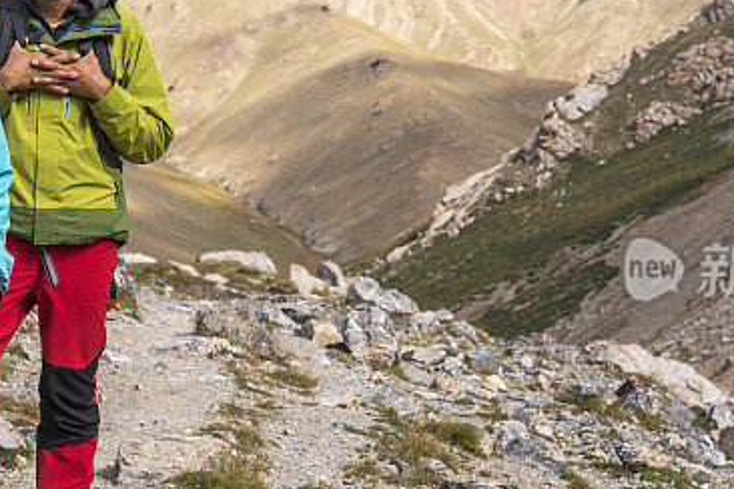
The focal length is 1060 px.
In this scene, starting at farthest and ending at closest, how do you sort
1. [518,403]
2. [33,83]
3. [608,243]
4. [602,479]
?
1. [608,243]
2. [518,403]
3. [602,479]
4. [33,83]

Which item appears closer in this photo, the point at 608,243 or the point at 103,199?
the point at 103,199

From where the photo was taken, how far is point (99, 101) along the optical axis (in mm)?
7046

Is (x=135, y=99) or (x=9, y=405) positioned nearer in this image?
(x=135, y=99)

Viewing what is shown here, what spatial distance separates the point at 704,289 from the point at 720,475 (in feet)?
134

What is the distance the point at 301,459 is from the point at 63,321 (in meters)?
5.92

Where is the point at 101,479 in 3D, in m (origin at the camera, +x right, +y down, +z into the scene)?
(-2.80, 2.48, 10.84)

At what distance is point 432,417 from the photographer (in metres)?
15.7

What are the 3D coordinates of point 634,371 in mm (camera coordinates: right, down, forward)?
(5965, 2876, 24359)

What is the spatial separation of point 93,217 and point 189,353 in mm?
10267

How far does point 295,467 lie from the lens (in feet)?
40.7

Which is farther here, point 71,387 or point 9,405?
point 9,405

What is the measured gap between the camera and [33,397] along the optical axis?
13171mm

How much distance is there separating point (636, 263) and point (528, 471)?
55.9 metres

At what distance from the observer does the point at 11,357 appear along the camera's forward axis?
14.2 metres

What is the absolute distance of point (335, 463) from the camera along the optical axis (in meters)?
12.8

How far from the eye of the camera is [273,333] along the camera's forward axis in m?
20.1

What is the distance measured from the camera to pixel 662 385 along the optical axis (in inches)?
940

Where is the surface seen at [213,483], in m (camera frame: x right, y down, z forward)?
(-1.59, 2.48, 10.75)

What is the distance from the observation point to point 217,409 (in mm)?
14282

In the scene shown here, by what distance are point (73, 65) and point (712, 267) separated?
5523 cm

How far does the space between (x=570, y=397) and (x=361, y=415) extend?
5.46 m

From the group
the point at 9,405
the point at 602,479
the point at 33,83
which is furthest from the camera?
the point at 602,479
